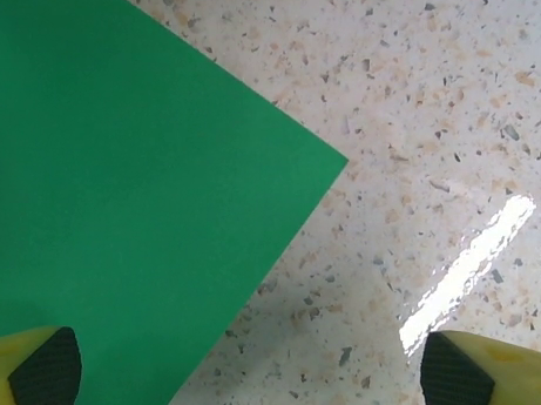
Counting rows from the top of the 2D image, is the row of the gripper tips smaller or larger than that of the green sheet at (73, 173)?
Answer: Larger.
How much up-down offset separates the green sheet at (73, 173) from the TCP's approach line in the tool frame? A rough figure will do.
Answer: Up: 3 cm.
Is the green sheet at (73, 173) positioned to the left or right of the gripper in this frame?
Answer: Left.
